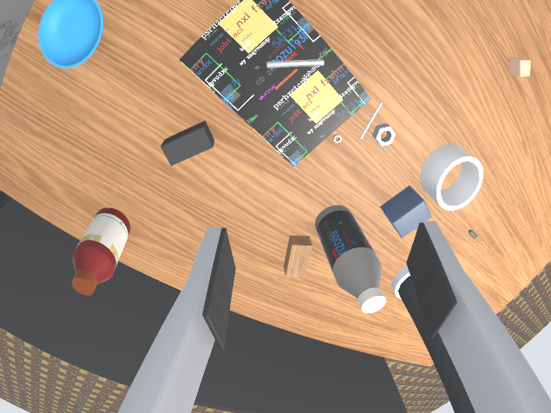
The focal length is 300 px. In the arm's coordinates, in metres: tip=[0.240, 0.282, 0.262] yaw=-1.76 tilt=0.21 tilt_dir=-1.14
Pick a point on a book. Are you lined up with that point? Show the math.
Book: pixel (276, 93)
Where the gripper would land: (266, 104)
Offset right in the picture: about 0.012 m
Offset up in the picture: about 0.012 m
Picture right, in the arm's axes = (cos(yaw), sin(yaw)) = (cos(-1.76), sin(-1.76)) = (-0.188, -0.982)
Picture up, in the arm's axes = (-sin(yaw), cos(yaw)) = (0.982, -0.188)
Move = offset right * picture right + offset up * picture up = 0.012 * (-0.188, -0.982) + 0.012 * (0.982, -0.188) = (0.010, -0.014) m
Target = tip + move = (0.240, 0.282) + (0.010, -0.014) = (0.250, 0.268) m
Length of the move = sqrt(0.010^2 + (-0.014)^2) = 0.017 m
Lined up (within 0.02 m)? 0.017 < 0.02, so yes
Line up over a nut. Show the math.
Nut: pixel (338, 140)
Where the gripper would land: (266, 104)
Offset right in the picture: about 0.094 m
Offset up in the picture: about -0.058 m
Picture right, in the arm's axes = (cos(yaw), sin(yaw)) = (cos(-1.76), sin(-1.76)) = (-0.188, -0.982)
Picture up, in the arm's axes = (-sin(yaw), cos(yaw)) = (0.982, -0.188)
Move = offset right * picture right + offset up * picture up = 0.094 * (-0.188, -0.982) + (-0.058) * (0.982, -0.188) = (-0.075, -0.081) m
Target = tip + move = (0.240, 0.282) + (-0.075, -0.081) = (0.165, 0.201) m
Length of the move = sqrt((-0.075)^2 + (-0.081)^2) = 0.110 m
Lined up already (within 0.02 m)? 0.110 >= 0.02, so no
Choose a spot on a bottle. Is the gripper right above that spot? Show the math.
Bottle: pixel (350, 257)
Where the gripper would land: (266, 104)
Offset right in the picture: about 0.081 m
Offset up in the picture: about -0.164 m
Picture right, in the arm's axes = (cos(yaw), sin(yaw)) = (cos(-1.76), sin(-1.76)) = (-0.188, -0.982)
Picture up, in the arm's axes = (-sin(yaw), cos(yaw)) = (0.982, -0.188)
Move = offset right * picture right + offset up * picture up = 0.081 * (-0.188, -0.982) + (-0.164) * (0.982, -0.188) = (-0.176, -0.049) m
Target = tip + move = (0.240, 0.282) + (-0.176, -0.049) = (0.064, 0.233) m
Length of the move = sqrt((-0.176)^2 + (-0.049)^2) = 0.183 m
Lined up (within 0.02 m)? 0.183 >= 0.02, so no
